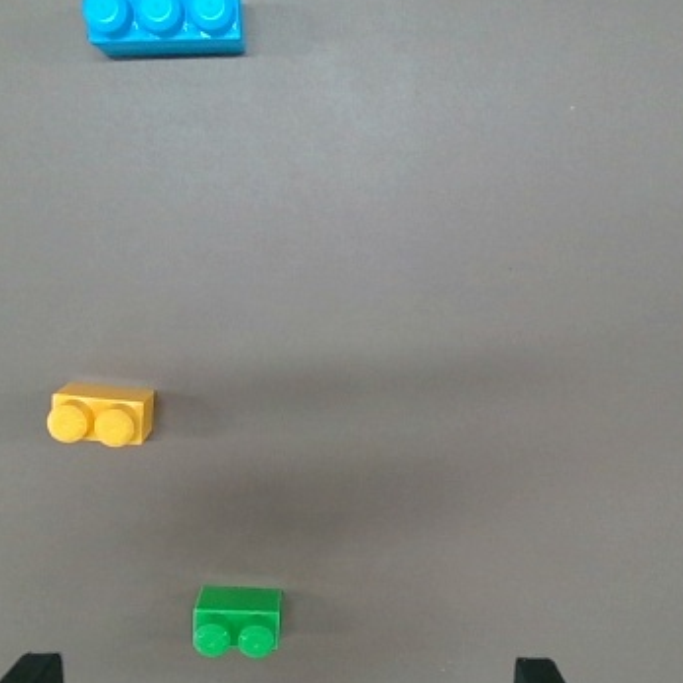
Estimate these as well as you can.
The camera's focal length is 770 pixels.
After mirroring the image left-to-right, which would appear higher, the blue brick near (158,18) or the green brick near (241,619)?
The blue brick
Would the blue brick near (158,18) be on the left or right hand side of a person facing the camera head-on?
Right
